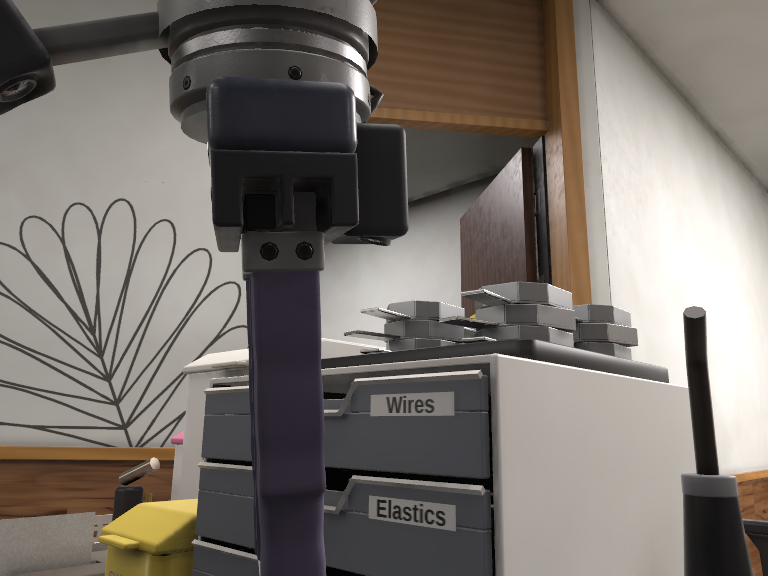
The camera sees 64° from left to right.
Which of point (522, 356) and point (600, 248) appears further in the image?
point (600, 248)

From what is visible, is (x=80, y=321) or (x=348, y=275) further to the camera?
(x=348, y=275)

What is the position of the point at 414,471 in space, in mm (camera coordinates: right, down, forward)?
(16, 97, 324)

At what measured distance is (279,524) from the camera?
0.552 ft

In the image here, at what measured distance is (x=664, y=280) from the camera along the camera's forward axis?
243.4cm

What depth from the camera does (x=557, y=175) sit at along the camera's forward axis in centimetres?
210.1

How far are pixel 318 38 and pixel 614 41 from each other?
2586mm

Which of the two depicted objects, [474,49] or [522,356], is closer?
[522,356]

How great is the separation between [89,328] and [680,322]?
7.151 ft

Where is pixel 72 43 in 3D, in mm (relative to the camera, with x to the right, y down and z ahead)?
(-89, -70, 177)

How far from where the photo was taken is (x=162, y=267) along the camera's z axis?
186.1 centimetres

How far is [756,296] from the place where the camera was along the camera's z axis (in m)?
3.505

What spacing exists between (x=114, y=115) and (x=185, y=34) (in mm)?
1997

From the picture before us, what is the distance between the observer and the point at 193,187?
6.328 feet

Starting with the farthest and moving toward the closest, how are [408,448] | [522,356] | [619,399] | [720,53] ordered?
[720,53]
[619,399]
[522,356]
[408,448]

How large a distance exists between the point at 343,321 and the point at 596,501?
4344 mm

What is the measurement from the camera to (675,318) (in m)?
2.462

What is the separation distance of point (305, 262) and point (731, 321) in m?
3.374

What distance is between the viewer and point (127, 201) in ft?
6.204

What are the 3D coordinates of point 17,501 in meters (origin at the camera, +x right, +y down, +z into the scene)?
(-0.989, 0.576, 1.660)

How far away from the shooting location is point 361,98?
189mm

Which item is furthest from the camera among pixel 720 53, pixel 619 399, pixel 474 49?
pixel 720 53

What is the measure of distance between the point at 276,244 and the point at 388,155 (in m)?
0.051
